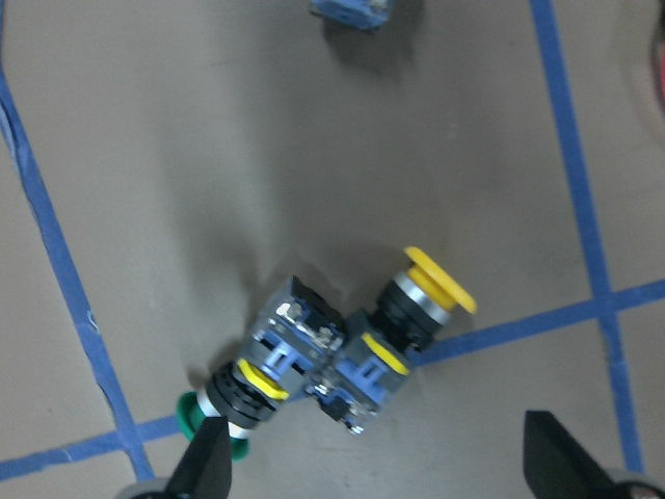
Q: distance between pixel (153, 293) and pixel (212, 114)?
A: 2 centimeters
B: 4 centimeters
C: 9 centimeters
D: 1 centimeter
Answer: C
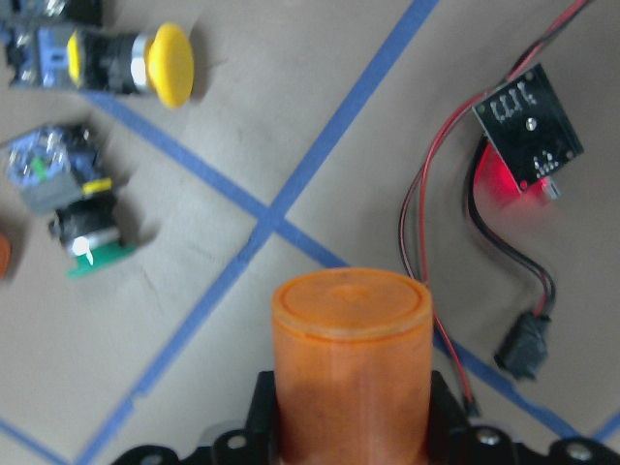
Q: distance between pixel (115, 153) and pixel (3, 277)?
A: 11 centimeters
B: 20 centimeters
C: 3 centimeters
D: 6 centimeters
Answer: A
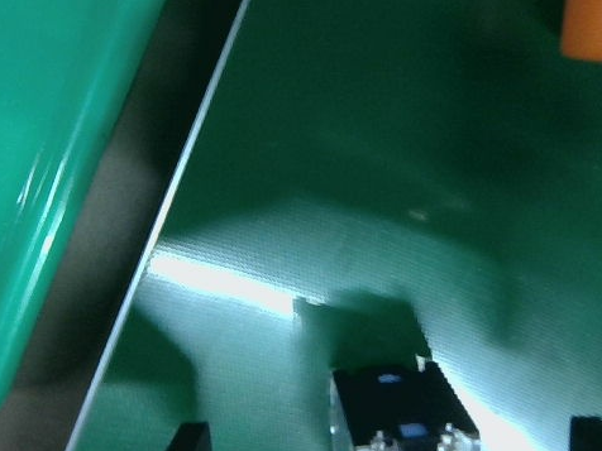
Q: distance between pixel (221, 231) and pixel (390, 414)?
A: 11 centimeters
B: 3 centimeters
C: 6 centimeters
Answer: C
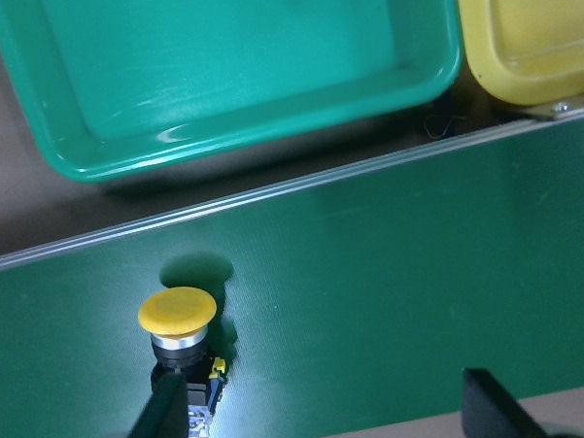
Q: distance between pixel (287, 383) and pixel (531, 276)?
A: 27 centimeters
B: 14 centimeters
C: 8 centimeters
Answer: B
